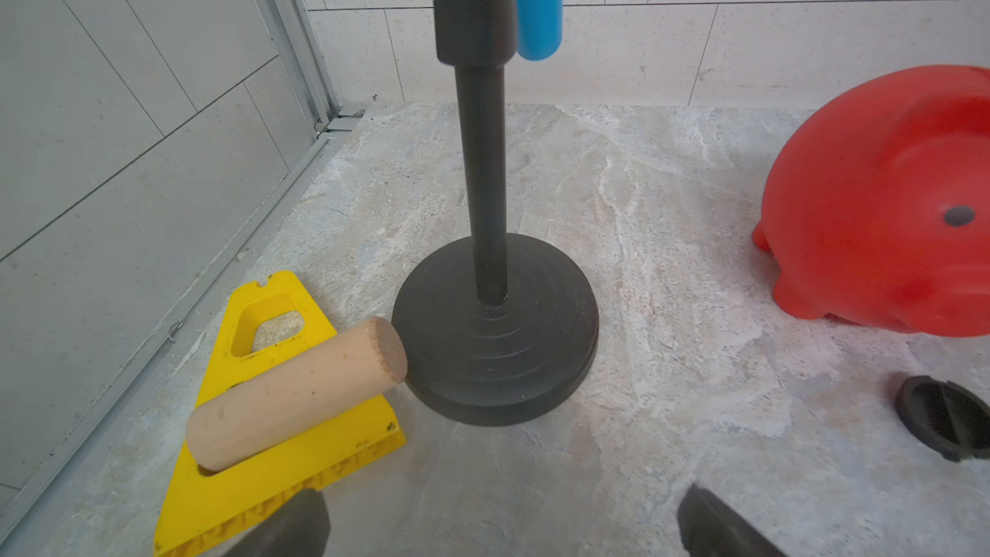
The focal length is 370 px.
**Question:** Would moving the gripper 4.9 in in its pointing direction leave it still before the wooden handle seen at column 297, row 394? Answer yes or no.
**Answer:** No

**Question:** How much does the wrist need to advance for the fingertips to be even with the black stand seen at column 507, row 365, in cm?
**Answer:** 7.8 cm

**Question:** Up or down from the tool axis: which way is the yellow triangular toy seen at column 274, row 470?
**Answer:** Down

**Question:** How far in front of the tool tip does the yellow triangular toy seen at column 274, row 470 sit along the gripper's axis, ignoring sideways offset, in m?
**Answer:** 0.042 m

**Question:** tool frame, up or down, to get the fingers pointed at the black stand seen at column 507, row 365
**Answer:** Down

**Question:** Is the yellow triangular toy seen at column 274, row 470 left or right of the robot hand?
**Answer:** Left

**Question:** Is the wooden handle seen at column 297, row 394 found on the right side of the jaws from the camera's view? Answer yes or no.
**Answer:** No

